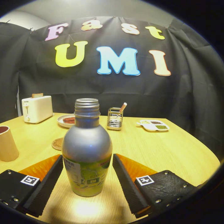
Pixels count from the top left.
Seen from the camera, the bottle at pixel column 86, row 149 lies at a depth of 9 cm.
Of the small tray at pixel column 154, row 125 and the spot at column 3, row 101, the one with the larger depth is the spot at column 3, row 101.
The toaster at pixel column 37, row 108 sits 47 cm from the camera.
